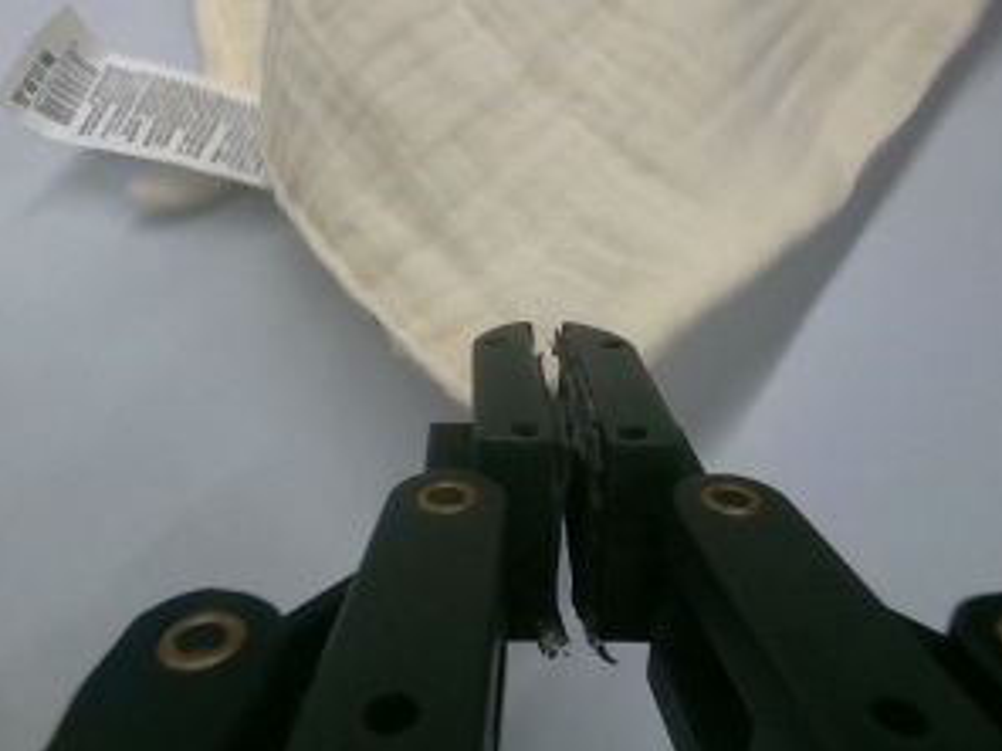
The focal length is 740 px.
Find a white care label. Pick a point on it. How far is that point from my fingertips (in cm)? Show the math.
Where the fingertips would meet: pixel (530, 374), depth ≈ 10.8 cm
White care label: pixel (133, 106), depth ≈ 18.3 cm
Forward = object depth - fingertip depth = 18.3 - 10.8 = 7.5 cm
Right of the fingertips ≈ -9.6 cm
Down from the fingertips ≈ -7.1 cm
Distance = sqrt(forward^2 + right^2 + down^2) = sqrt(7.5^2 + (-9.6)^2 + (-7.1)^2) = 14.1 cm
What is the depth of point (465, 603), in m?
0.061
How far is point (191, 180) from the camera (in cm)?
18.1
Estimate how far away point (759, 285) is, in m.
0.182
